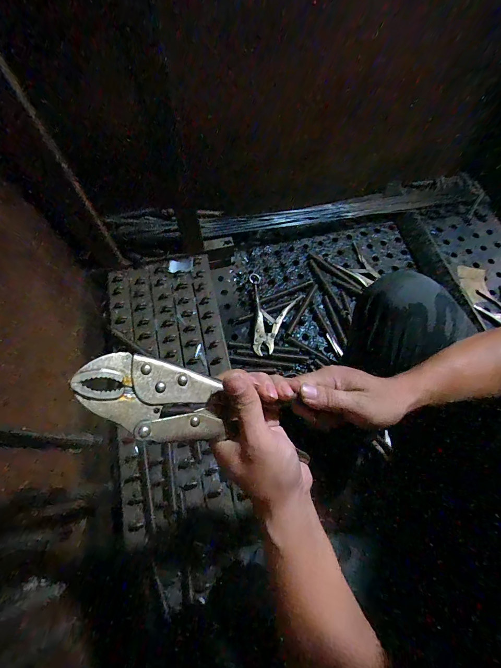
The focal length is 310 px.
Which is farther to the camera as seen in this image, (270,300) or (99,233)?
(270,300)

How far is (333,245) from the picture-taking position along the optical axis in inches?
39.50

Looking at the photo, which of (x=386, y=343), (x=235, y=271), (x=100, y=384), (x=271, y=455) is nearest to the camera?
(x=100, y=384)

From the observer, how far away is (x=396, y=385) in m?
0.331

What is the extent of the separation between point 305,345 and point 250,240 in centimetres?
38.3

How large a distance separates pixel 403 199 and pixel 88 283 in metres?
1.007

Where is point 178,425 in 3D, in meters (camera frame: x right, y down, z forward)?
(-0.057, 0.072, 0.240)

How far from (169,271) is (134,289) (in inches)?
4.37

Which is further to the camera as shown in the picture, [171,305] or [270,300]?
[270,300]

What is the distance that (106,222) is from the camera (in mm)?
804

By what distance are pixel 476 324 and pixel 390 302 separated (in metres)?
0.230

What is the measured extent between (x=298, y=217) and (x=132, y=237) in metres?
0.496

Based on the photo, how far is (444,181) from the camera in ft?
3.224

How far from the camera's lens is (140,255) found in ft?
2.845

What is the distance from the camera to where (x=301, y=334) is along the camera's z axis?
88.6 cm

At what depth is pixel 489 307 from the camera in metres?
0.897

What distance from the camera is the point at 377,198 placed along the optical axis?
3.445 ft

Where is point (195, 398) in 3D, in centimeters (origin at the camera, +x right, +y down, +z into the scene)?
(-4.5, 5.3, 24.9)

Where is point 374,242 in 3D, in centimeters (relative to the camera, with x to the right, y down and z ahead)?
(40.7, -30.1, 100.6)

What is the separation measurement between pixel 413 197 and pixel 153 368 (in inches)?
43.50

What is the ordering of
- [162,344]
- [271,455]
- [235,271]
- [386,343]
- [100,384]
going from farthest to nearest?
[235,271]
[386,343]
[162,344]
[271,455]
[100,384]

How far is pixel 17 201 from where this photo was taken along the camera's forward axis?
667 mm

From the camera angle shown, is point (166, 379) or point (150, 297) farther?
point (150, 297)
